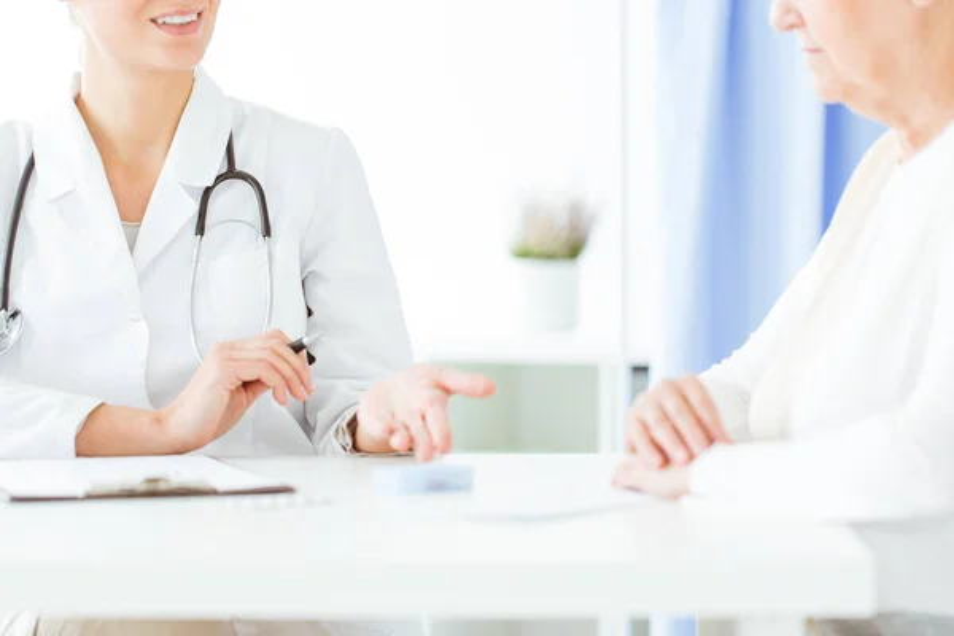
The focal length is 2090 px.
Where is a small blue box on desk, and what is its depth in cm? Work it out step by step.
Location: (422, 479)
Edge pixels: (372, 480), (473, 477)
Apparent size = √((473 − 372)² + (480 − 477)²) = 101 px
Actual size ≈ 9.2 cm
Depth = focal length × actual size ÷ apparent size = 2090 × 9.2 ÷ 101 = 190.4 cm
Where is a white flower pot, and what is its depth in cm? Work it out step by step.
Location: (547, 294)
Edge pixels: (544, 259), (550, 329)
Apparent size = √((550 − 544)² + (329 − 259)²) = 70 px
Actual size ≈ 11.8 cm
Depth = focal length × actual size ÷ apparent size = 2090 × 11.8 ÷ 70 = 352.3 cm
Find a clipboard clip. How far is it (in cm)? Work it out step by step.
Location: (150, 488)
Edge pixels: (86, 492), (215, 488)
Apparent size = √((215 − 86)² + (492 − 488)²) = 129 px
Actual size ≈ 11.7 cm
Depth = focal length × actual size ÷ apparent size = 2090 × 11.7 ÷ 129 = 189.6 cm
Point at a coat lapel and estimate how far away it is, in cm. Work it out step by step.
Location: (80, 190)
Edge pixels: (50, 110), (137, 304)
Apparent size = √((137 − 50)² + (304 − 110)²) = 213 px
Actual size ≈ 24.8 cm
Depth = focal length × actual size ÷ apparent size = 2090 × 24.8 ÷ 213 = 243.3 cm
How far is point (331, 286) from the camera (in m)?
2.493
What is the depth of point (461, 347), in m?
3.413
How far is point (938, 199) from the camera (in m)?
1.926
